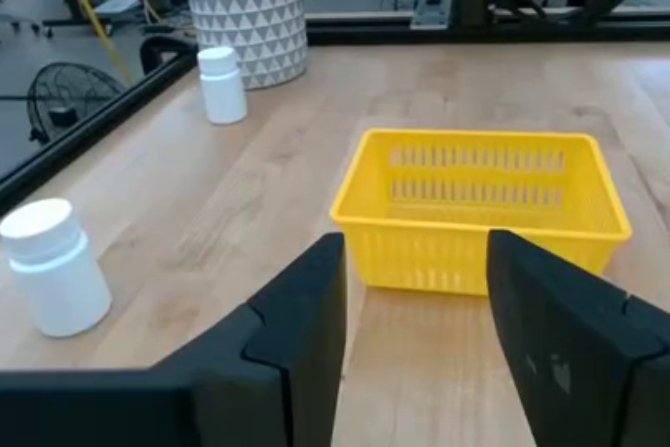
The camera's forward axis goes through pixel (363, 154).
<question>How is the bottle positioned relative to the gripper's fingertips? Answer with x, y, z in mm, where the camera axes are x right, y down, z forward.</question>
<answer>(-174, 39, 176)</answer>
